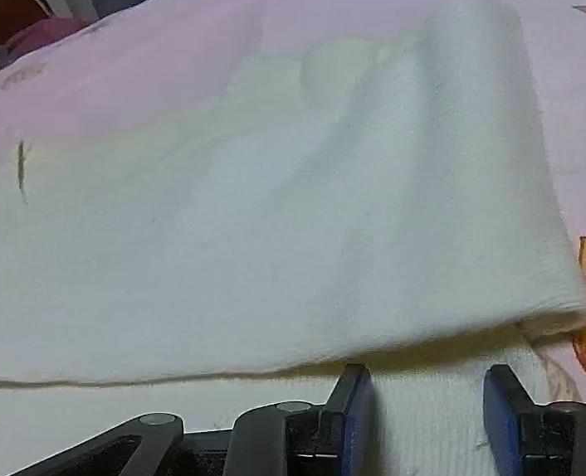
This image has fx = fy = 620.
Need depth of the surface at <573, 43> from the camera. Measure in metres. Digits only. 0.241
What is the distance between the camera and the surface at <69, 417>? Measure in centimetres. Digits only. 20.2
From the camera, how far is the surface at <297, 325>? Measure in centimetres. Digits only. 18.5
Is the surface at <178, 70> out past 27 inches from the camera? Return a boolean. False
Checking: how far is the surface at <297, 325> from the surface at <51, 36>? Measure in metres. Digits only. 1.597
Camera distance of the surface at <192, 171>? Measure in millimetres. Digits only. 272
